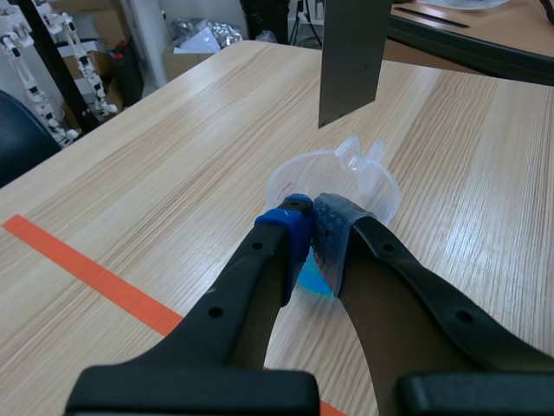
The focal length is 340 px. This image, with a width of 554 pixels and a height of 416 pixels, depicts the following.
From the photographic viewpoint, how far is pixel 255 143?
43.8 centimetres

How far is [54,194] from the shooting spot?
39.4cm

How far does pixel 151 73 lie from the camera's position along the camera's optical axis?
2.246 m

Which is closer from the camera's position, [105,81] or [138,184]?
[138,184]

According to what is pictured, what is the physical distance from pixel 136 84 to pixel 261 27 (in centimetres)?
89.1

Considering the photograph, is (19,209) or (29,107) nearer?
(19,209)

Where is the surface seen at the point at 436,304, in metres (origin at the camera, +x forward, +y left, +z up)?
(0.062, -0.029, -0.017)

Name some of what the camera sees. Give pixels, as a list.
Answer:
- plate (350, 56)
- beaker (332, 177)

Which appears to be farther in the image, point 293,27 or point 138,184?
point 293,27

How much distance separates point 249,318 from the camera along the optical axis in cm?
6.4

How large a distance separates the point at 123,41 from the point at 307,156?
2.388 meters

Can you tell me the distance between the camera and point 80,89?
1798 mm

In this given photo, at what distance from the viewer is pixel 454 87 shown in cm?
50.5

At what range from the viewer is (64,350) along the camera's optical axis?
26.2cm

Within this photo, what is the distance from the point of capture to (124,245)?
332 mm

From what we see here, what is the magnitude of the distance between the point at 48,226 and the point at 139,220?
0.100 meters

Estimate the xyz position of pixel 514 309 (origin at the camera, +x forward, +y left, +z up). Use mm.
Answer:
(260, -181, -74)

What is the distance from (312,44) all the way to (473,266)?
2.533 metres
